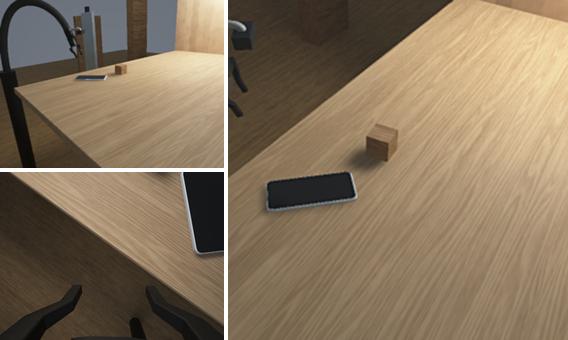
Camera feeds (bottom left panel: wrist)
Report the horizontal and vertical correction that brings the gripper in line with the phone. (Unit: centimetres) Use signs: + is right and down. (15.9, -9.2)
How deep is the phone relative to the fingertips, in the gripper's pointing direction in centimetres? 11.3
